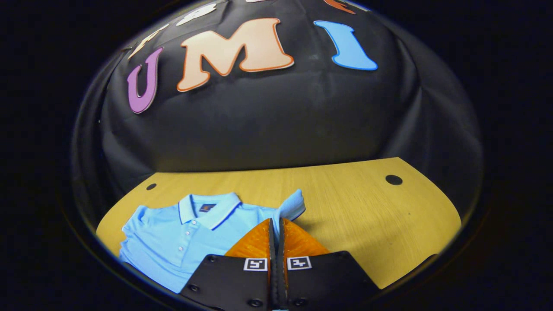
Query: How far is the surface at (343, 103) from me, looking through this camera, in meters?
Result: 0.343 meters.
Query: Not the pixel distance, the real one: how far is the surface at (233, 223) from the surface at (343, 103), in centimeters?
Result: 45.0 centimeters.
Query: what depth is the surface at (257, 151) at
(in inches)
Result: 16.6 inches.
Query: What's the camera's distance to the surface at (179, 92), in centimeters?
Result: 30.9 centimeters.
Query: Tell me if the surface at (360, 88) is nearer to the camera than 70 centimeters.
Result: Yes.
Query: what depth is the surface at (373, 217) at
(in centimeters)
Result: 19.8 centimeters.
